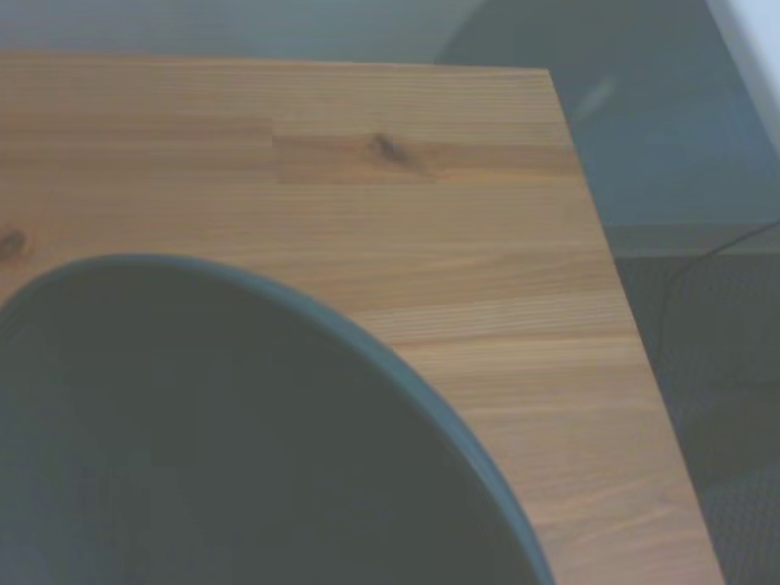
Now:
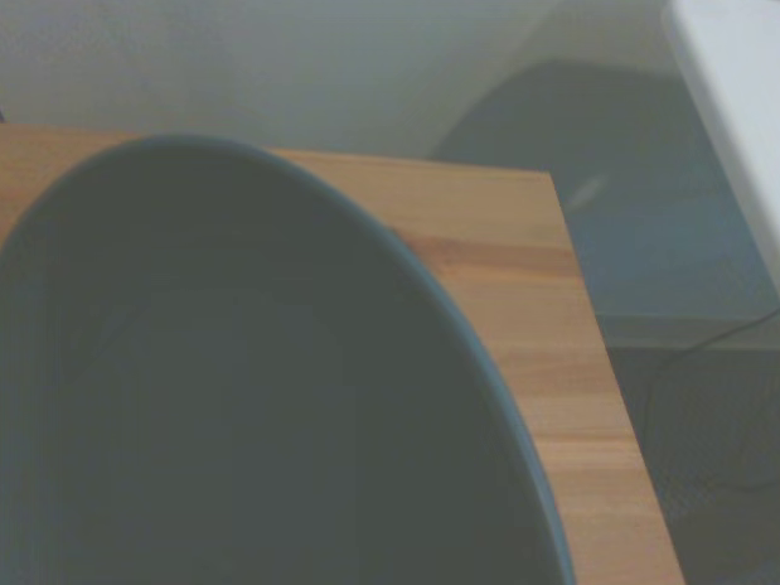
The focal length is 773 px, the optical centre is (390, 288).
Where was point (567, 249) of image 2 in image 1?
[566, 146]
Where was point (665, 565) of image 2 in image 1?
[668, 455]
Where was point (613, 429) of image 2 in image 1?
[614, 325]
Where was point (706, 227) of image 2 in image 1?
[718, 127]
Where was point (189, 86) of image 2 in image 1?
[174, 1]
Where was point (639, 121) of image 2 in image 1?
[646, 16]
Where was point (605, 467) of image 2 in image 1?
[606, 363]
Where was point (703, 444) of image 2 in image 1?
[718, 349]
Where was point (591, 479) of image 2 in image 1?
[592, 375]
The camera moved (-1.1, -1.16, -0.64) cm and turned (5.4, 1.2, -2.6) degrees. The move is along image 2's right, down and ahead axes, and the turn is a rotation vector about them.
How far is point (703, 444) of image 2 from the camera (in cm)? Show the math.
Same point in image 1: (718, 349)
Lens distortion: small
Without the rotation = (718, 349) rotated by (-5.4, -1.2, 2.6) degrees = (698, 437)
Parallax in y = 437 - 444 = -7 px, too small to triangulate
Depth by eye: about 135.6 cm
